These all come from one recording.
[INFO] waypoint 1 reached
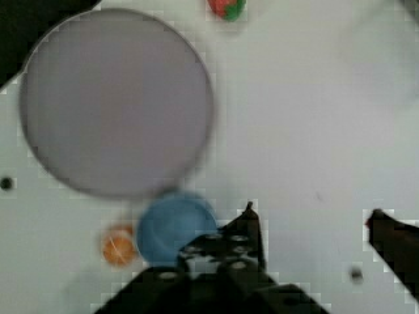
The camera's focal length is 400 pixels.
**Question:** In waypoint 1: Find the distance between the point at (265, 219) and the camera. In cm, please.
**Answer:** around 54.3cm

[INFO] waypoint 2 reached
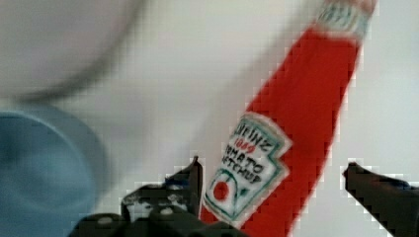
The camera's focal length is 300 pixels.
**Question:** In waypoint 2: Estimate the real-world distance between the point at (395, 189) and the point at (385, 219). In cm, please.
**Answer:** around 1.6cm

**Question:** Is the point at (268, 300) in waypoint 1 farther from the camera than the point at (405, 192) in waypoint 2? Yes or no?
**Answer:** no

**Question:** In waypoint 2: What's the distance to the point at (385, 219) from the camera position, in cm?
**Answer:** around 13.4cm

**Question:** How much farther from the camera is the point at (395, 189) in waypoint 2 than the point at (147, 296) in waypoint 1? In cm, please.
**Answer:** 3.1cm

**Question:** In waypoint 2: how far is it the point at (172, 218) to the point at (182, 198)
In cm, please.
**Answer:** around 1.7cm

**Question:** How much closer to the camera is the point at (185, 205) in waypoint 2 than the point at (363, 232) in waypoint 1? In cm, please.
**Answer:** 42.1cm

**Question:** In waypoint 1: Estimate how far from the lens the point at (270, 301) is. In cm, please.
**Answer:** around 8.3cm

